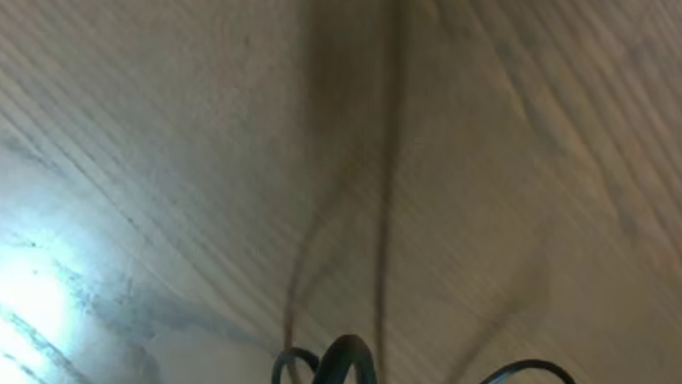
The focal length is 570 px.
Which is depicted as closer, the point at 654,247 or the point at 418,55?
the point at 418,55

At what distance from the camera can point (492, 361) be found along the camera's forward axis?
336 millimetres

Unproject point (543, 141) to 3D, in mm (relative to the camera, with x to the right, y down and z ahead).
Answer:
(112, -27, 327)

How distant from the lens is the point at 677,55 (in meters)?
0.342

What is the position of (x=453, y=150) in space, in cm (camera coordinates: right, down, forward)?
(6.0, -2.2, 31.4)

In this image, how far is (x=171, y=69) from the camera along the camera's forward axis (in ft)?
0.894

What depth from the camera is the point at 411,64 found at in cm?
30.2

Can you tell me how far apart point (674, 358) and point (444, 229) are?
187mm

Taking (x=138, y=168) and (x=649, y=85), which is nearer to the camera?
(x=138, y=168)

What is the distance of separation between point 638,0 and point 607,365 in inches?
8.47

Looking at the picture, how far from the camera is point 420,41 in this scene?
0.302 metres

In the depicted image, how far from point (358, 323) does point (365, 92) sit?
0.123m

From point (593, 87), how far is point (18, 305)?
324mm

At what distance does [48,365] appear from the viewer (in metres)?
0.273

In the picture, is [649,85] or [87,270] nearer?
[87,270]

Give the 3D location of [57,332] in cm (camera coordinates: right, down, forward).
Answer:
(-14.1, 6.9, 27.2)

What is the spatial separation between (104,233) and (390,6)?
0.181 metres

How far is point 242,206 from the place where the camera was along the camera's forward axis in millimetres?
288

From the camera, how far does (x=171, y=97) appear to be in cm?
27.4

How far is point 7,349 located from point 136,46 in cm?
16.0

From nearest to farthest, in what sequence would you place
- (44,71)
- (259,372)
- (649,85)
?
(44,71)
(259,372)
(649,85)

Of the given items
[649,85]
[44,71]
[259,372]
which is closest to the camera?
[44,71]

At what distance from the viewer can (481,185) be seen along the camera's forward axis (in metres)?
0.320
